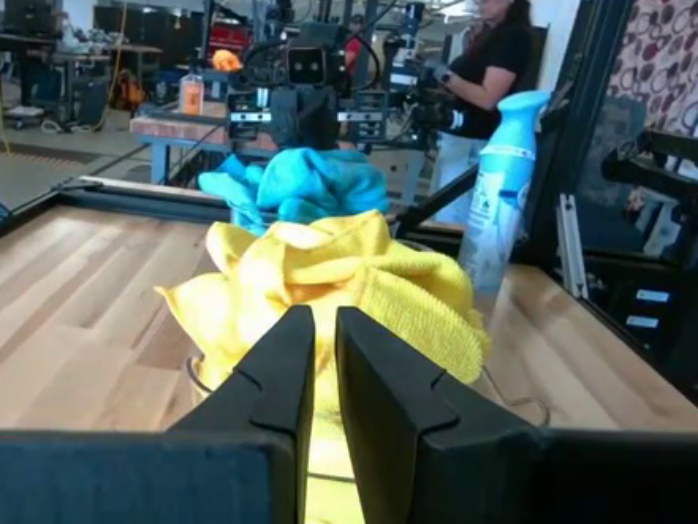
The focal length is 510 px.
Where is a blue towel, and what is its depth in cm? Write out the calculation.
Location: (315, 184)
Endpoints: (223, 198), (383, 175)
Apparent span = √((383 - 223)² + (198 - 175)²) = 162 px
Physical span ≈ 17.7 cm
Depth = focal length · physical span / apparent span = 510 · 17.7 / 162 = 55.7 cm
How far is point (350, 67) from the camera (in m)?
0.644
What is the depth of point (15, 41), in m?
4.454
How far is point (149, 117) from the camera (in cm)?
195.3
